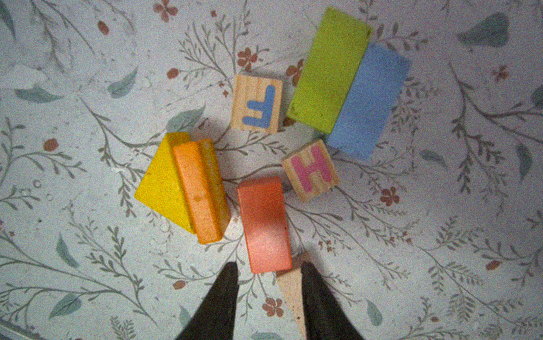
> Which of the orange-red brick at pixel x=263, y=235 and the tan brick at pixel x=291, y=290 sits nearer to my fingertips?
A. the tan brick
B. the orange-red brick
B.
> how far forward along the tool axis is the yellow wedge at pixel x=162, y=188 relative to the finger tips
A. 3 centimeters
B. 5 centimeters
A.
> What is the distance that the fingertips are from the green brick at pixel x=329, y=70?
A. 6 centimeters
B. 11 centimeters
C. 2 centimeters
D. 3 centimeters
B.
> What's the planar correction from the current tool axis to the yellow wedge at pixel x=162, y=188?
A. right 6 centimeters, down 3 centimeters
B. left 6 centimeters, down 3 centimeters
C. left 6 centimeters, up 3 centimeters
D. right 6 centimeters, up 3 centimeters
C.
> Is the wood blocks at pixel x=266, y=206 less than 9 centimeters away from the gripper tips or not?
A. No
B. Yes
B.
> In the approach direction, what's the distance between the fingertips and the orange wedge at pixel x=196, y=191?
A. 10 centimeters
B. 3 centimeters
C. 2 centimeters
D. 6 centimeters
B.
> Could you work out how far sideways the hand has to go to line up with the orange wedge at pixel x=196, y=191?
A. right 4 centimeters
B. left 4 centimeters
B.
